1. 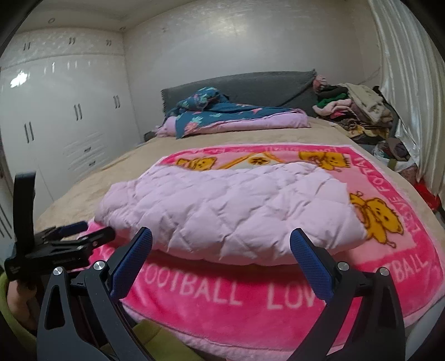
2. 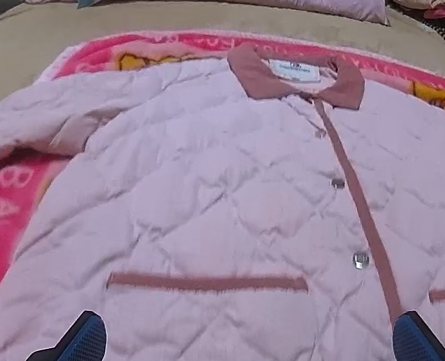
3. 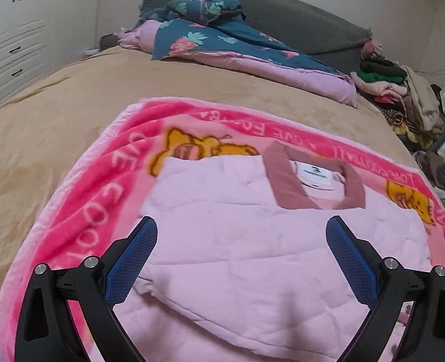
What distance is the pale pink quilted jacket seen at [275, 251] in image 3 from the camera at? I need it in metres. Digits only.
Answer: 0.20
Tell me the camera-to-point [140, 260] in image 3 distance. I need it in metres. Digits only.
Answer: 0.09
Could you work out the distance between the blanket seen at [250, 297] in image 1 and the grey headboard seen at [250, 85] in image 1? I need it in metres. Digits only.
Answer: 2.23
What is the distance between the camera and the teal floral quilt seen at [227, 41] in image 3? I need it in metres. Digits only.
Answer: 0.94
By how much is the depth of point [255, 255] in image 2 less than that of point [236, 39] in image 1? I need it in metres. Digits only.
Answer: 1.50
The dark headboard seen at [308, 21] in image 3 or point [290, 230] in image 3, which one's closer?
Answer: point [290, 230] in image 3
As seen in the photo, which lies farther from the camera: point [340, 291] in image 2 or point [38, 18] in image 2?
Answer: point [38, 18] in image 2
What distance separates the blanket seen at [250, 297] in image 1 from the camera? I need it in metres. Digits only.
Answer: 0.23
